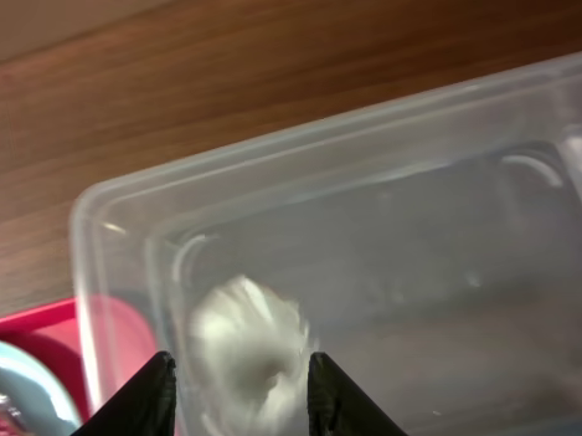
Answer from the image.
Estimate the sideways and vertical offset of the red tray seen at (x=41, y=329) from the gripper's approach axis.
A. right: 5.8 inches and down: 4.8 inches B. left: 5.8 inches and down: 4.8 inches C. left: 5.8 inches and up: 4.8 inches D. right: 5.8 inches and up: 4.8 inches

B.

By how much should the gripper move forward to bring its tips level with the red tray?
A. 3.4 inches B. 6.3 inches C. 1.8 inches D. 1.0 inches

B.

